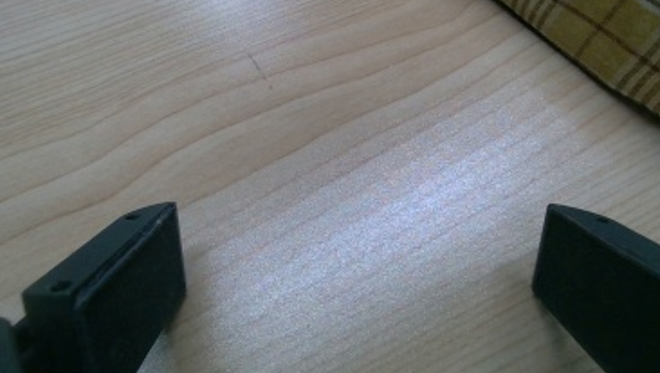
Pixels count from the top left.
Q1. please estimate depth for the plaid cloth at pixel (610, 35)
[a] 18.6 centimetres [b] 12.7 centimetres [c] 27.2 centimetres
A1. b

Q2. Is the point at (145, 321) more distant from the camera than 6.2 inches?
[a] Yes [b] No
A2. b

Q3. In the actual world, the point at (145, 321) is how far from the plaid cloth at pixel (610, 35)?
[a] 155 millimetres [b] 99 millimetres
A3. a

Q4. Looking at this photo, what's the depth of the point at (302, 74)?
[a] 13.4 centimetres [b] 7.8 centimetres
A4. a

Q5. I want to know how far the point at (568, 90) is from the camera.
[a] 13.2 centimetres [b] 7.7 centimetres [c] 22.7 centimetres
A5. a

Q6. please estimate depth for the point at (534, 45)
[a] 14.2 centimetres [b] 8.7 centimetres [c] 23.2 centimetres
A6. a

